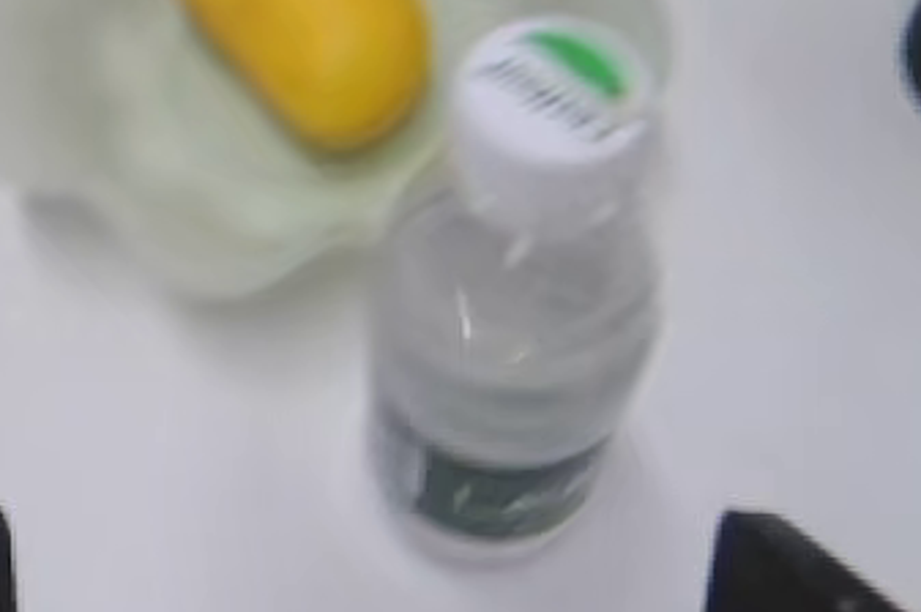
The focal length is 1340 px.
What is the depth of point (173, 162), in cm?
40.5
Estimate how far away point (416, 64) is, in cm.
38.8
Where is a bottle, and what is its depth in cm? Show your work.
Pixel: (515, 326)
Edges: (375, 281), (657, 281)
Size in the image = 657 - 375 = 282 px
Physical size ≈ 5.5 cm
Distance from the camera = focal length * physical size / size in the image = 1340 * 5.5 / 282 = 26.1 cm
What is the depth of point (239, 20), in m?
0.390
